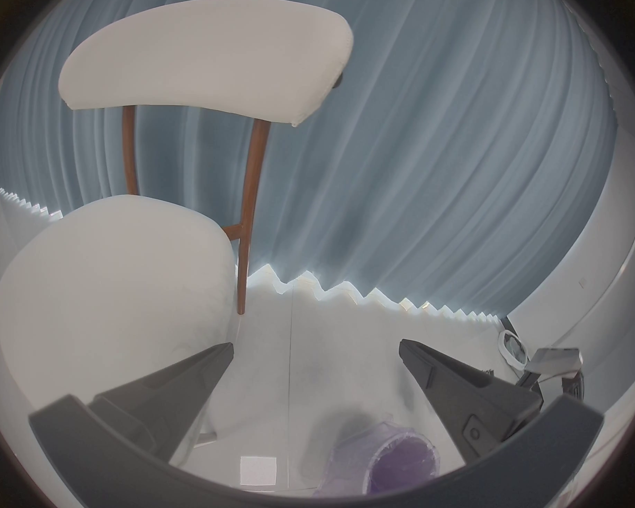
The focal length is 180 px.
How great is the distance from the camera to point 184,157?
400 millimetres

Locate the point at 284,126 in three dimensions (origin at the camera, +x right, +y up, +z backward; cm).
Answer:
(-8.2, 32.6, -39.5)

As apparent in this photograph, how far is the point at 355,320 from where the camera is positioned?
0.782 m

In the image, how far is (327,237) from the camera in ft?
2.262

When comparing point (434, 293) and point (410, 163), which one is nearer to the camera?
point (410, 163)

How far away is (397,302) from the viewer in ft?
2.900

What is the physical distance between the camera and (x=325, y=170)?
0.453m

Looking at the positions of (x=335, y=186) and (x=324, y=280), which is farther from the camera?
(x=324, y=280)

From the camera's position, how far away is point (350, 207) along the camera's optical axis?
602 mm

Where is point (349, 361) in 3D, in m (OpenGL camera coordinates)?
(0.126, -0.412, -0.622)

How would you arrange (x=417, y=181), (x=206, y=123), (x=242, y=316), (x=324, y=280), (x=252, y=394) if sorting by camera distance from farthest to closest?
(x=324, y=280) > (x=242, y=316) > (x=417, y=181) > (x=252, y=394) > (x=206, y=123)

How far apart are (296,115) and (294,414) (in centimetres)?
68.2

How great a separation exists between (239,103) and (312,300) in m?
0.734

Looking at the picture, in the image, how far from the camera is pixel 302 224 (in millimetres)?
560

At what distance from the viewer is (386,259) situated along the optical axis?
732 mm

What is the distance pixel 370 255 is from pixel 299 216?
0.374 m

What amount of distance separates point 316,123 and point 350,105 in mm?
107

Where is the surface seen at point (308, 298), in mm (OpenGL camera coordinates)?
(-41, -198, -781)

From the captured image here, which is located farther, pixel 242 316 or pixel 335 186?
pixel 242 316

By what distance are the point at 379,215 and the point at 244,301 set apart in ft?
1.658

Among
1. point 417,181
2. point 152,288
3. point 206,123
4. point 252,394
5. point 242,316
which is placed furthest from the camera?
point 242,316

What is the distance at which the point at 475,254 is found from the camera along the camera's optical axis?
68.7cm

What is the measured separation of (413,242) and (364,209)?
0.247m
